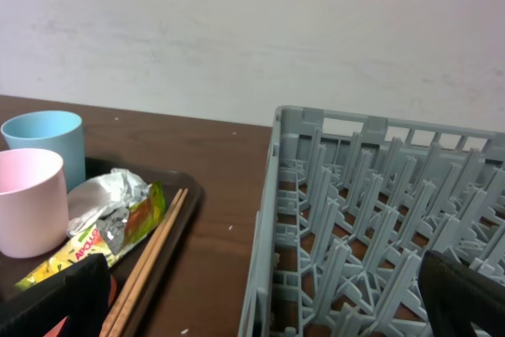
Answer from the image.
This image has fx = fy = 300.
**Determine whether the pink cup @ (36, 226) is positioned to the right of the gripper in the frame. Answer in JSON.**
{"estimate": false}

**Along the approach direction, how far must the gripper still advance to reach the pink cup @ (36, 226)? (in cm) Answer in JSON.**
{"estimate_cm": 13.9}

